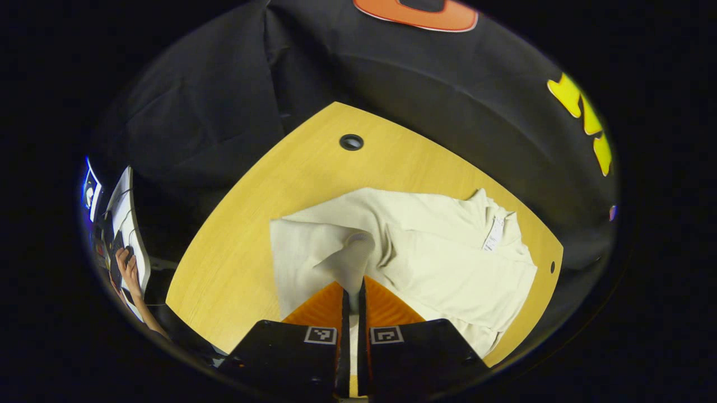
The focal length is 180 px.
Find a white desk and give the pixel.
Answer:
(126,201)

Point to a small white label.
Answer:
(494, 234)

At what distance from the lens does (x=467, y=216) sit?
0.307 metres

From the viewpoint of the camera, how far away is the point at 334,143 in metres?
0.369

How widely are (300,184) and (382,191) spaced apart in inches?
5.98

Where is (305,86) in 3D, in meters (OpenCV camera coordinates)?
(-0.159, -0.414, 0.423)

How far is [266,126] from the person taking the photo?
1.956ft

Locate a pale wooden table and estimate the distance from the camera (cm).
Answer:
(235,235), 26.3 cm

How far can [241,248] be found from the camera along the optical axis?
0.835 feet

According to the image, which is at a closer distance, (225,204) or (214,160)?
(225,204)

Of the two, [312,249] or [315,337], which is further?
[312,249]

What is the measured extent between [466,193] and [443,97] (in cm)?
23.7

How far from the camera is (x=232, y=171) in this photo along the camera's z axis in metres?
0.707

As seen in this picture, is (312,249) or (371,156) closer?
(312,249)

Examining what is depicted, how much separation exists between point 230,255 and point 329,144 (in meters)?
0.321

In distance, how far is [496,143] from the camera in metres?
0.279

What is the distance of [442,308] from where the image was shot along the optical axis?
0.753 feet

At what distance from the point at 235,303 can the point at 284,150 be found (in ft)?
1.181

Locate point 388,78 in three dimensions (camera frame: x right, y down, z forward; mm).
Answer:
(67, -305, 288)

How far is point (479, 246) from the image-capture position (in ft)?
0.924

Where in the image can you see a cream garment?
(437, 252)
